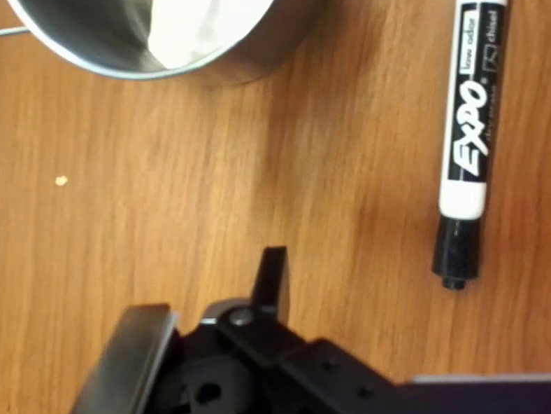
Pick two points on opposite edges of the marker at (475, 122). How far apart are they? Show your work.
Physical size: about 1.8 cm
Edge pixels: (446, 120), (496, 124)
Apparent size = sqrt((496 - 446)^2 + (124 - 120)^2) = 50 px
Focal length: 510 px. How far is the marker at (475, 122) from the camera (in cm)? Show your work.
Depth = focal length * physical size / apparent size = 510 * 1.8 / 50 = 18.4 cm
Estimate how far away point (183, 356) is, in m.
0.110
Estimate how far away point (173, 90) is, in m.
0.219
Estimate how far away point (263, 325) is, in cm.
11.1
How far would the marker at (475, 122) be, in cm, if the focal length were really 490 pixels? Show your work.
Depth = focal length * physical size / apparent size = 490 * 1.8 / 50 = 17.6 cm
